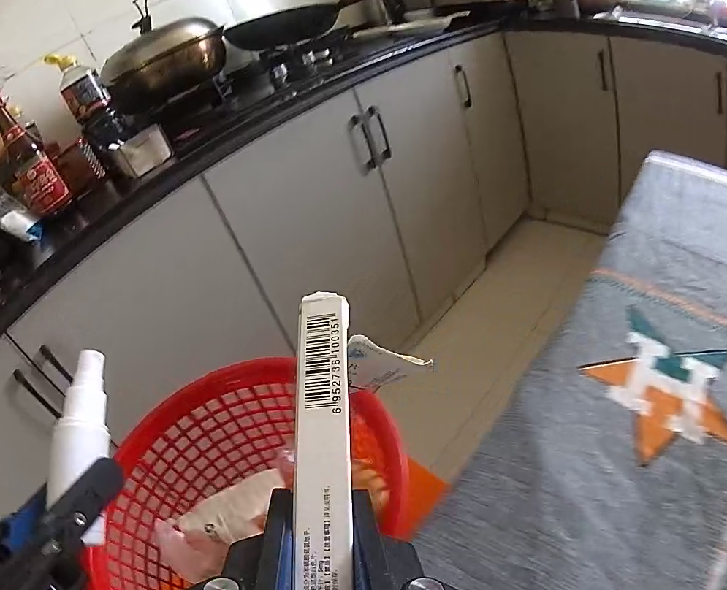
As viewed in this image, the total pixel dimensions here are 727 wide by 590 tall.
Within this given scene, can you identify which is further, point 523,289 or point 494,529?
point 523,289

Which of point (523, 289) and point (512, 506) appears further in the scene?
point (523, 289)

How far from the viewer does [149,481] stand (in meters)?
0.273

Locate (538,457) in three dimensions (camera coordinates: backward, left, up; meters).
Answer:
(-0.190, -0.085, -0.072)

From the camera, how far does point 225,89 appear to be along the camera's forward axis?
2.978 ft

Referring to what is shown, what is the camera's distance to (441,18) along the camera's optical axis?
1148 millimetres

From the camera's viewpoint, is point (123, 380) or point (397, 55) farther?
point (397, 55)

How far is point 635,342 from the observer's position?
232 millimetres

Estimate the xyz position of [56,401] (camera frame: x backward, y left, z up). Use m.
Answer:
(-0.563, 0.475, -0.146)

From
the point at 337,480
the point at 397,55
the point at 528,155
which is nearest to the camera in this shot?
the point at 337,480

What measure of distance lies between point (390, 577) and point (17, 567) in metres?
0.126

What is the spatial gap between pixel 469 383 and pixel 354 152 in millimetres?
641

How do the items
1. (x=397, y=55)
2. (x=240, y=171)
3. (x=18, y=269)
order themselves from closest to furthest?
(x=18, y=269), (x=240, y=171), (x=397, y=55)

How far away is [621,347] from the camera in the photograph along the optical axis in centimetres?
23.2

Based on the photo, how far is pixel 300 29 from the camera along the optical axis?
39.91 inches

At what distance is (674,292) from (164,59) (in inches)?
36.60

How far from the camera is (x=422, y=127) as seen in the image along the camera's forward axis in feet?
3.521

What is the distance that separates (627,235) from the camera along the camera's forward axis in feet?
1.016

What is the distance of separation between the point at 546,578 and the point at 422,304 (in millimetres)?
1126

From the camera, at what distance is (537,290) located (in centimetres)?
135.5

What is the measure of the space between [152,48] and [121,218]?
17.59 inches

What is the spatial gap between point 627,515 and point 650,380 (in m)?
0.084

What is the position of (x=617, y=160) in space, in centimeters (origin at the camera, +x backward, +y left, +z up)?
(-127.5, -84.2, 48.4)
